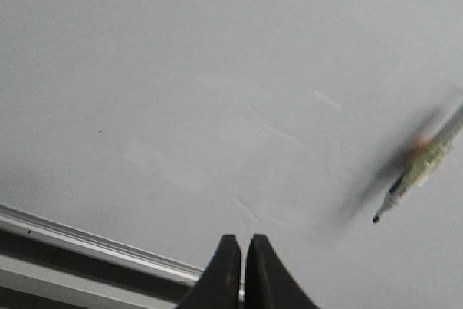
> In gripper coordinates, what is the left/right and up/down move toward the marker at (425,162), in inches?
5.5 inches right, 1.4 inches down
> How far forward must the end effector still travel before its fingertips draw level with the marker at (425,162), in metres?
0.171 metres
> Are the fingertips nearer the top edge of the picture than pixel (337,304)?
yes
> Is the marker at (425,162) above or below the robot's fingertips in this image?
above
